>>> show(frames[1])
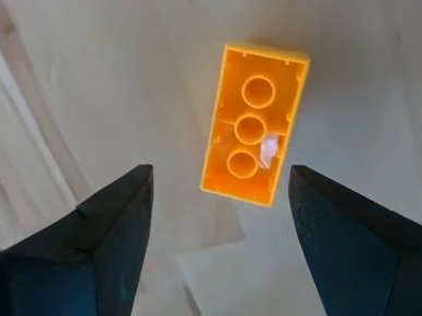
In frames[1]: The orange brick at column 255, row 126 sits 3.9 centimeters from the gripper's fingertips.
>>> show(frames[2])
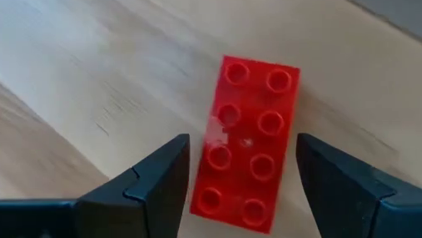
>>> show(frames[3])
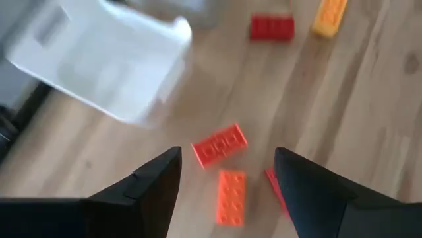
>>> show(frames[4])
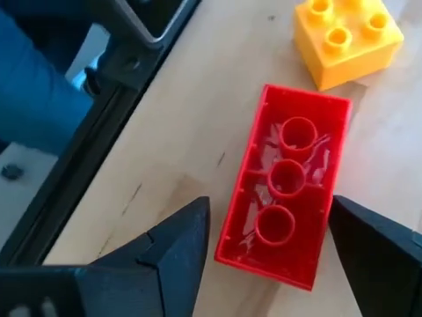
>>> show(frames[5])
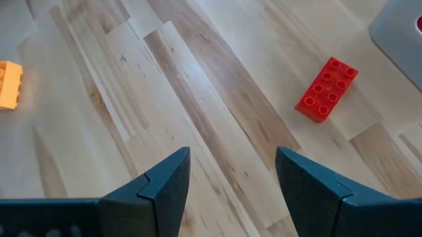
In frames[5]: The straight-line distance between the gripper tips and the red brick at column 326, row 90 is 16.1 centimeters.
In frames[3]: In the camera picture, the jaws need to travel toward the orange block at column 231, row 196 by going down.
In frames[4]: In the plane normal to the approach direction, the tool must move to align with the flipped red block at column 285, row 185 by 0.3 centimeters to the right and 1.0 centimeters up.
